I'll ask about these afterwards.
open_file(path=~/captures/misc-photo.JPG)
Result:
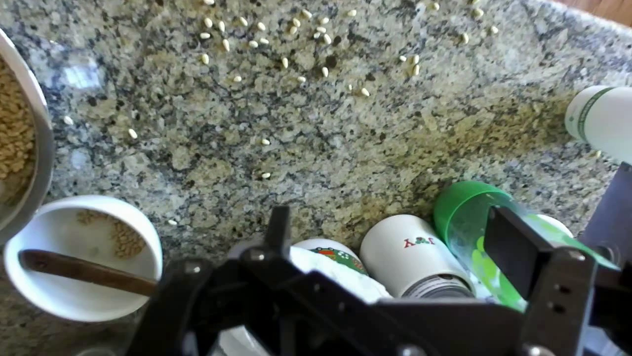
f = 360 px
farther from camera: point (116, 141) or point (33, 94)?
point (116, 141)
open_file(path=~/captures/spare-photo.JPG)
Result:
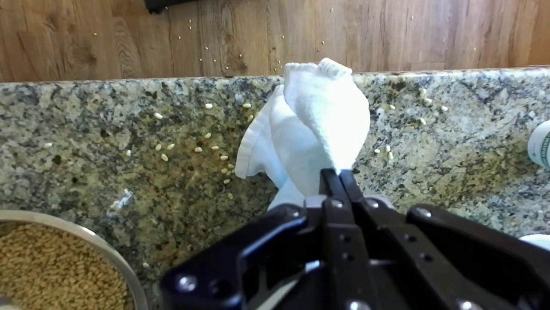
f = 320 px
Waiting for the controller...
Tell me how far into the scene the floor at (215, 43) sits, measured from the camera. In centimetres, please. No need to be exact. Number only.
118
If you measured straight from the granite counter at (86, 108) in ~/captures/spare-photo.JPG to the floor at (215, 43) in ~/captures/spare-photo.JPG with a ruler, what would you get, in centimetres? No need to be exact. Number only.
91
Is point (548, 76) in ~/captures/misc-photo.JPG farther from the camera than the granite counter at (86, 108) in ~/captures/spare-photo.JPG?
Yep
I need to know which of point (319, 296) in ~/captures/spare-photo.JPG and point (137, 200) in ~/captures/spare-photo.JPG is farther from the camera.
point (137, 200) in ~/captures/spare-photo.JPG
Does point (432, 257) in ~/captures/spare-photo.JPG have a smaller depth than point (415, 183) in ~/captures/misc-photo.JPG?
Yep
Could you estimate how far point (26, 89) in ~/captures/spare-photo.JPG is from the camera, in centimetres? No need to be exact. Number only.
34
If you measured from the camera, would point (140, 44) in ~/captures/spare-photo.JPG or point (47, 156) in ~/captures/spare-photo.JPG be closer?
point (47, 156) in ~/captures/spare-photo.JPG
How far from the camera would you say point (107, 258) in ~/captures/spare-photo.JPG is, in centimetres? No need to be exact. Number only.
37
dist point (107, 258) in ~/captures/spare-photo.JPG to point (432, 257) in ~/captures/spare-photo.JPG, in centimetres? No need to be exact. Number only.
39
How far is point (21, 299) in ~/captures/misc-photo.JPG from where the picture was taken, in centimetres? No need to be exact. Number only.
40
